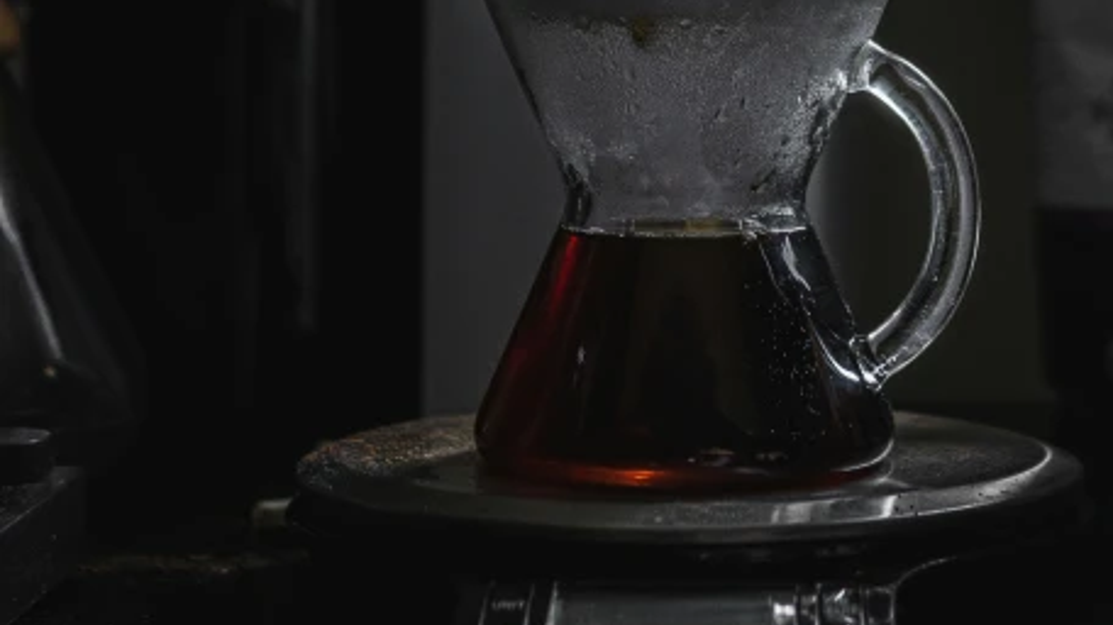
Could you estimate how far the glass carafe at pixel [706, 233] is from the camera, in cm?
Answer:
85.9 cm
